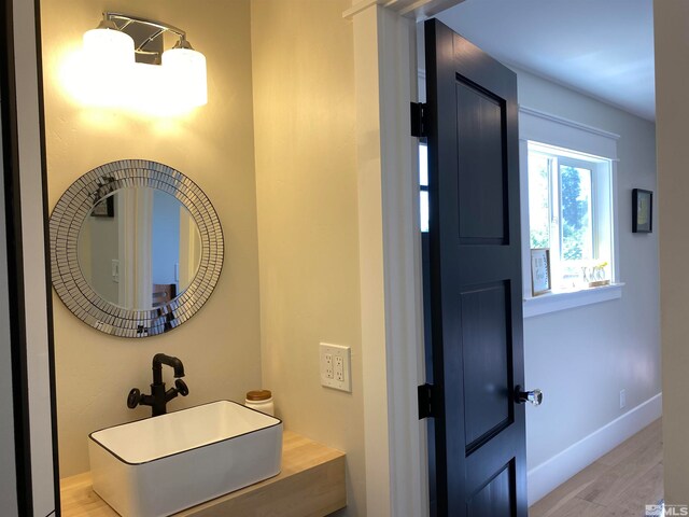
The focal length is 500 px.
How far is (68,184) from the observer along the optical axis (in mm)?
1355

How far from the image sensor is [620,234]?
12.1 ft

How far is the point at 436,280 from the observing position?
1.28m

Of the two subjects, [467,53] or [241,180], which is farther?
[241,180]

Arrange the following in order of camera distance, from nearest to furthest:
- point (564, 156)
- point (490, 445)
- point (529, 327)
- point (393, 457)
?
point (393, 457) → point (490, 445) → point (529, 327) → point (564, 156)

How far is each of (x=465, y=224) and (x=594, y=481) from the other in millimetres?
2490

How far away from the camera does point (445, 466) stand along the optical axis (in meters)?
1.28

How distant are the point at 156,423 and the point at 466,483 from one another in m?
0.88

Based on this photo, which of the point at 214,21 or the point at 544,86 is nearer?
the point at 214,21

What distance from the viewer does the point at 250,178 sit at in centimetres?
171

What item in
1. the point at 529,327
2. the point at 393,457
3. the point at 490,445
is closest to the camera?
the point at 393,457

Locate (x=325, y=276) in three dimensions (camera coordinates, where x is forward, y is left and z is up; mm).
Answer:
(1439, 54, -51)

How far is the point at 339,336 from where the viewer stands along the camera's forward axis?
1401mm

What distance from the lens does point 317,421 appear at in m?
1.49

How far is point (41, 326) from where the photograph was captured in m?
0.62

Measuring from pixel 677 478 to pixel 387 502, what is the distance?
2.21 feet

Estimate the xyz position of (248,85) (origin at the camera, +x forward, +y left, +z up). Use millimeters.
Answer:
(1705, 328, 588)

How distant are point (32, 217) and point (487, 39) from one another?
2.36m

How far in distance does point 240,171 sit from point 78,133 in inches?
19.5

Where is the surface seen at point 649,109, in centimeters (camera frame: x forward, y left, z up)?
(380, -231, 113)

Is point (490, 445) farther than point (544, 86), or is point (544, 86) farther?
point (544, 86)

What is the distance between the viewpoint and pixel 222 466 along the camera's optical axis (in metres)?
1.18

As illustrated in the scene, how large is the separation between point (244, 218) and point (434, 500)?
1.03 m
